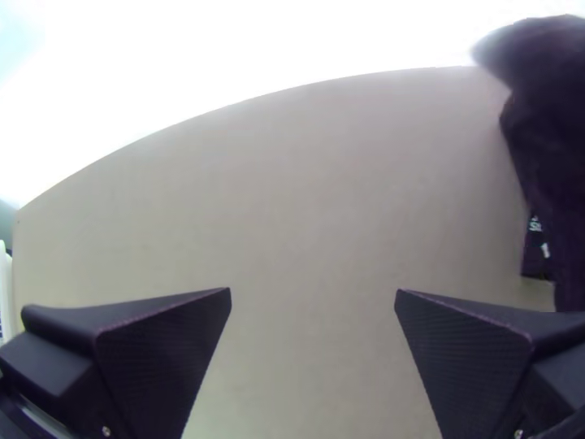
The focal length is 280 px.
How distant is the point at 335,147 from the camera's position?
0.937ft

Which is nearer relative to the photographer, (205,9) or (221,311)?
(221,311)

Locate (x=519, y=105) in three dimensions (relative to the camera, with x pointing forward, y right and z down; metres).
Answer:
(0.242, 0.280, -0.146)

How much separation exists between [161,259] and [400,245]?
0.797 feet

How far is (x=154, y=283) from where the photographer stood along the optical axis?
0.266m

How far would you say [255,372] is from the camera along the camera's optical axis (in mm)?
230

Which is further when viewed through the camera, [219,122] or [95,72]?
[95,72]

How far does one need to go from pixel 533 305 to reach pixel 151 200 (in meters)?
0.446

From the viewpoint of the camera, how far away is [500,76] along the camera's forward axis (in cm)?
29.8

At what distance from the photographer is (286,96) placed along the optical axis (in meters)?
0.313

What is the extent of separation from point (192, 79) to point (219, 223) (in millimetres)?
266

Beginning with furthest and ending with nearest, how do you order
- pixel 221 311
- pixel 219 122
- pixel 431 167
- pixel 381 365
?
1. pixel 219 122
2. pixel 431 167
3. pixel 381 365
4. pixel 221 311

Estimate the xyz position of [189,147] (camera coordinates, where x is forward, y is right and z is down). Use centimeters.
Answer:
(30.8, -12.2, -8.5)

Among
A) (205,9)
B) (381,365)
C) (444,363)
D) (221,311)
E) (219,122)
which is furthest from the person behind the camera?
(205,9)

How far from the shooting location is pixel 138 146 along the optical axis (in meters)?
0.321

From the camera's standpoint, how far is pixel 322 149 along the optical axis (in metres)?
0.287

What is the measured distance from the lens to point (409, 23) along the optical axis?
1.188 ft

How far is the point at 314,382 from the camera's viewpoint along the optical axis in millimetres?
221

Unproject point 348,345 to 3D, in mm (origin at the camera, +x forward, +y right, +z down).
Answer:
(228, 48, 113)

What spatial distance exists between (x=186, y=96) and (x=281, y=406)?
41.5cm

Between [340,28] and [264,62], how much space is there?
14.2 centimetres

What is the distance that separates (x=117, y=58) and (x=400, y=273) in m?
0.578
